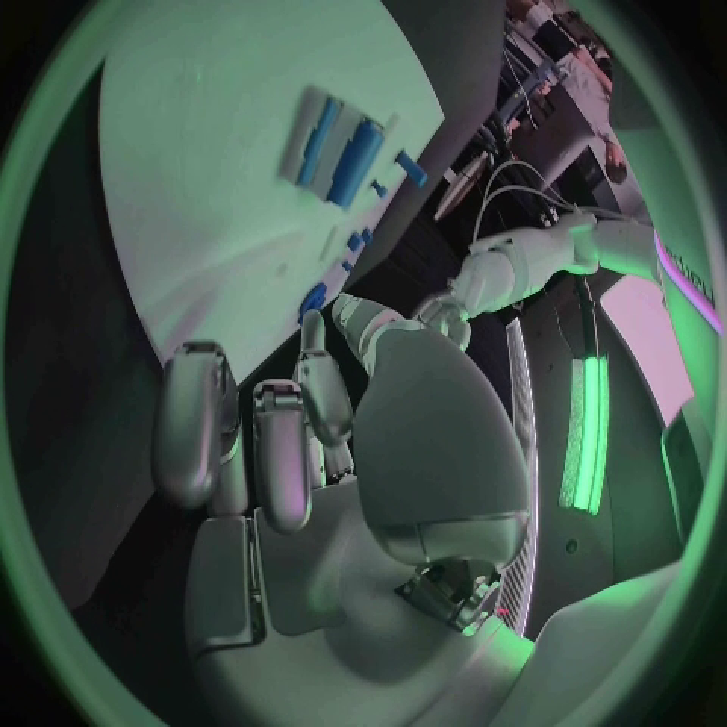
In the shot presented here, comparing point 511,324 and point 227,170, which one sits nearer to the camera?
point 227,170

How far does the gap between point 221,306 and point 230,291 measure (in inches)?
0.55

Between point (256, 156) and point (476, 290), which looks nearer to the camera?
point (256, 156)

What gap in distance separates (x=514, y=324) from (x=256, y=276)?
3.32 meters

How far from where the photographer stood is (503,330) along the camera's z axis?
98.20 inches

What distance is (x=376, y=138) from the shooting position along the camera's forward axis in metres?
0.11

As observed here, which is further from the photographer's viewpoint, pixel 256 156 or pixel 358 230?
pixel 358 230

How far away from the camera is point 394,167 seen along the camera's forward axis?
22.6 centimetres

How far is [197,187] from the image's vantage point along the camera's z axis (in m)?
0.07

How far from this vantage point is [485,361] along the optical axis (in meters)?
1.80

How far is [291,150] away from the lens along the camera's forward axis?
0.10 metres

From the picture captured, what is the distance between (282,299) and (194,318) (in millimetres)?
135

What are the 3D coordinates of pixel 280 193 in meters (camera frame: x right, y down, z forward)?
(-0.058, -0.100, 0.126)

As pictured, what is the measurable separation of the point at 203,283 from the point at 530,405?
8.117 feet

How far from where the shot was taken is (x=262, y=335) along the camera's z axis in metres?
0.27

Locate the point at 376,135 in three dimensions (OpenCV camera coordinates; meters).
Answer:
(0.012, -0.127, 0.110)

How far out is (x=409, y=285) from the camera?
1454mm

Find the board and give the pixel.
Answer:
(211, 137)
